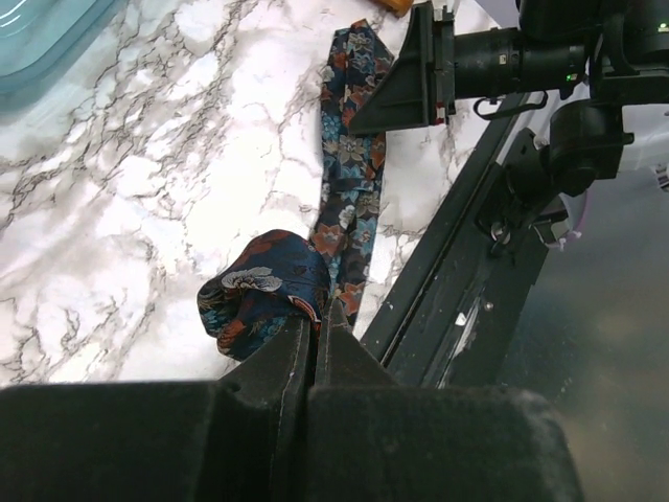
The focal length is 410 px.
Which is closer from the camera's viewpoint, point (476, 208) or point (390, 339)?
point (390, 339)

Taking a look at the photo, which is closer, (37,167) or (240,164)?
(37,167)

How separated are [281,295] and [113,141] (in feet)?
1.036

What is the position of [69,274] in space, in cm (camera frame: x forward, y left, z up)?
(32.0, 21.2, -1.5)

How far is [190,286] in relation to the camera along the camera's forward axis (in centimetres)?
35.6

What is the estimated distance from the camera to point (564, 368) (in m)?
0.506

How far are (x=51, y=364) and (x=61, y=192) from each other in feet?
0.449

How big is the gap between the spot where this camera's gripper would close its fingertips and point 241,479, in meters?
0.103

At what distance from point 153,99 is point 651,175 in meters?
0.795

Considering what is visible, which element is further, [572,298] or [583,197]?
[583,197]

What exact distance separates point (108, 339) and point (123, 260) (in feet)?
0.212

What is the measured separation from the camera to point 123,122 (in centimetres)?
36.9

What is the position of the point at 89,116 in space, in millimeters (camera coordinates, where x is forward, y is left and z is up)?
(358, 219, 123)

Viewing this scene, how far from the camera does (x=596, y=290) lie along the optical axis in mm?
569

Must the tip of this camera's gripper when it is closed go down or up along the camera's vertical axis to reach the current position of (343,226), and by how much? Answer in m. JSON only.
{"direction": "up", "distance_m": 0.049}

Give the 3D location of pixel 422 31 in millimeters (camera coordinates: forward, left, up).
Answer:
(343, -72, 189)

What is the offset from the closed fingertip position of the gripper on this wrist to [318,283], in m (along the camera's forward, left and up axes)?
(-0.010, 0.000, 0.009)

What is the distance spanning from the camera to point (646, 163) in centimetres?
41.8

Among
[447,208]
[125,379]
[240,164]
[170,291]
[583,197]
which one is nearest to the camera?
[125,379]

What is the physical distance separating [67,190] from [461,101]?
48.1 cm

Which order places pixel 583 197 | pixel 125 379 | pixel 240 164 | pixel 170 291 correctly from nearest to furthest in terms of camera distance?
pixel 125 379
pixel 170 291
pixel 240 164
pixel 583 197

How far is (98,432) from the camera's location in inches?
1.23

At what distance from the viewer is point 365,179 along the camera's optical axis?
426 millimetres

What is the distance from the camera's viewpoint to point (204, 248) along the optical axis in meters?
0.369

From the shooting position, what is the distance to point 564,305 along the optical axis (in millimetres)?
535

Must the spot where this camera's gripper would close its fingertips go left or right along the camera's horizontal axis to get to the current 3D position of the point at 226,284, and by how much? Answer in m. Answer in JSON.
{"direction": "left", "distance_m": 0.033}
